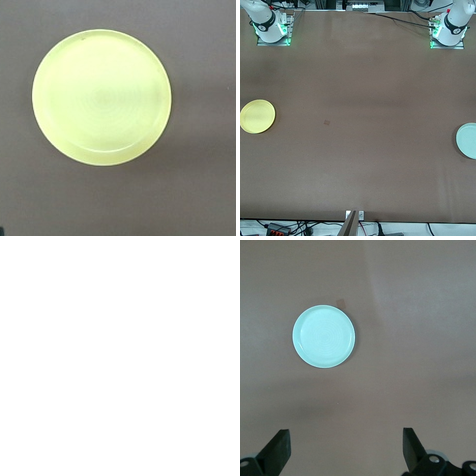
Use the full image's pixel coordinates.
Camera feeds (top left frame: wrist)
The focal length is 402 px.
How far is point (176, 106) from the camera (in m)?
0.556
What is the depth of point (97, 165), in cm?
57.0
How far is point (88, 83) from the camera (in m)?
0.548
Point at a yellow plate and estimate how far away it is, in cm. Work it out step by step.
Location: (103, 96)
Edges: (32, 97), (171, 97)
Span in pixels = 171 - 32 = 139 px
Actual span ≈ 18.8 cm
Distance = focal length * actual span / span in pixels = 402 * 18.8 / 139 = 54.4 cm
